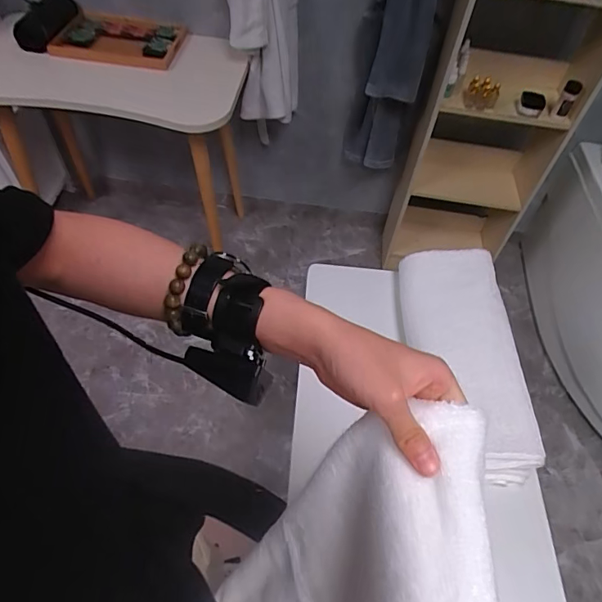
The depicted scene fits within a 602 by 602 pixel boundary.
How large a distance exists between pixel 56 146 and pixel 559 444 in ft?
6.852

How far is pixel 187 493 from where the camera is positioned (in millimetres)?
1414

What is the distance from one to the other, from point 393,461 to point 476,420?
6.4 cm

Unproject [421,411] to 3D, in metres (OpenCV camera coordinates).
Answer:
(0.086, 0.078, 0.324)

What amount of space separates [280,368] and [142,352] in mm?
504

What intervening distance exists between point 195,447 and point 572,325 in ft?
4.758

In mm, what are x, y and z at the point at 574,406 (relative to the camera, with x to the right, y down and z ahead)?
(989, 383, 1635)

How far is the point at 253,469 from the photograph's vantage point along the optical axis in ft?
4.713

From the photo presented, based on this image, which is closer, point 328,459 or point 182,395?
point 328,459

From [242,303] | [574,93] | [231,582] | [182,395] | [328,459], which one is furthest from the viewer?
[182,395]

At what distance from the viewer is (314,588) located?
427 millimetres

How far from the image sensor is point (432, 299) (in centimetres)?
82.1

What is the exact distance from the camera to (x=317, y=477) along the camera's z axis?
0.398 m

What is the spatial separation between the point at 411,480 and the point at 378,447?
0.114 feet

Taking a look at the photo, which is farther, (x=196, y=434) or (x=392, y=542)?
(x=196, y=434)

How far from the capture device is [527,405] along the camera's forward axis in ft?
2.391

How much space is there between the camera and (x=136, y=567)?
1.533 feet

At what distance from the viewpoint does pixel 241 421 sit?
5.074 feet

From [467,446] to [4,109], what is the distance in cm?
156.3

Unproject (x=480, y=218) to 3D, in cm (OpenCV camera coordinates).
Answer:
(75.7, -34.6, 189.1)

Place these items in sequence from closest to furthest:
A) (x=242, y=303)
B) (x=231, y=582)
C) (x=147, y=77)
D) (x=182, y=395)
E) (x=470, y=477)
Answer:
1. (x=470, y=477)
2. (x=242, y=303)
3. (x=231, y=582)
4. (x=147, y=77)
5. (x=182, y=395)

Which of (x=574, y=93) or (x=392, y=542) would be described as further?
(x=574, y=93)

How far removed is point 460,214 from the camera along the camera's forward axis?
1876 mm
